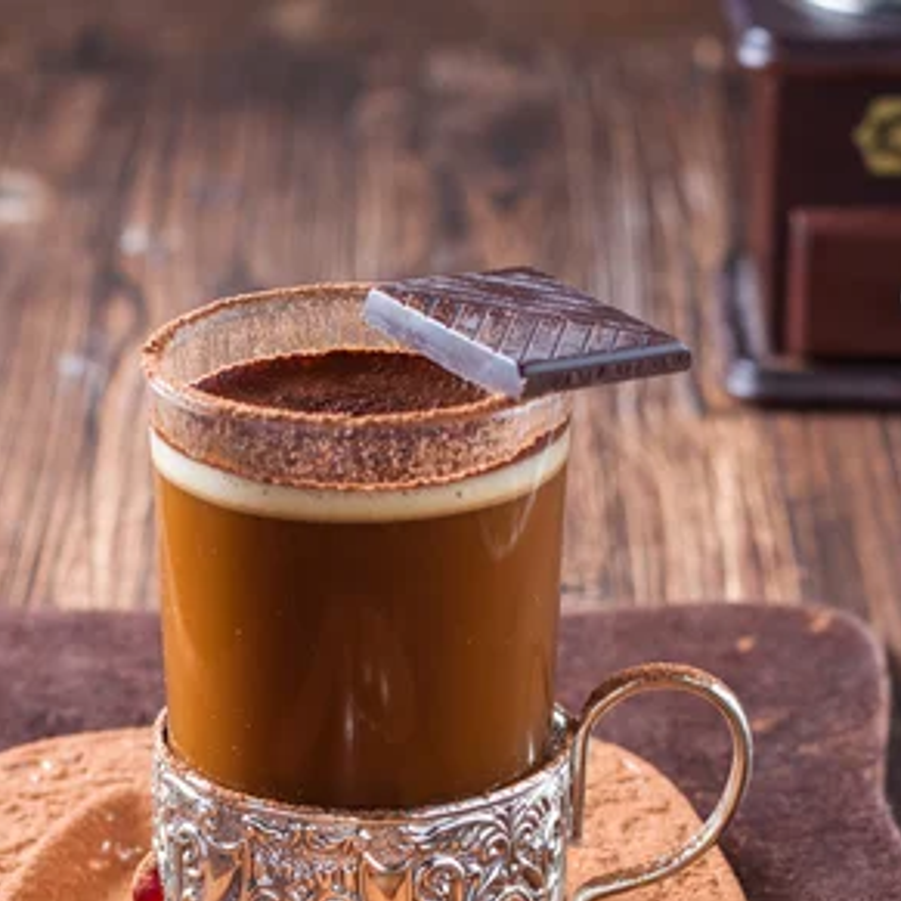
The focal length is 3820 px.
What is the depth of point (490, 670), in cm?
59.5
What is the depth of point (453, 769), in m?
0.600
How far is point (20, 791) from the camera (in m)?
0.685
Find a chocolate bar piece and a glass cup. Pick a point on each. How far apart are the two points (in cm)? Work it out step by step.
Chocolate bar piece: at (521, 332), depth ≈ 57.2 cm
Glass cup: at (354, 571), depth ≈ 57.7 cm
Offset across the image ≈ 4.3 cm
Depth offset = 57.7 - 57.2 = 0.5 cm
Total distance = sqrt(offset across the image^2 + depth offset^2) = sqrt(4.3^2 + 0.5^2) = 4.3 cm
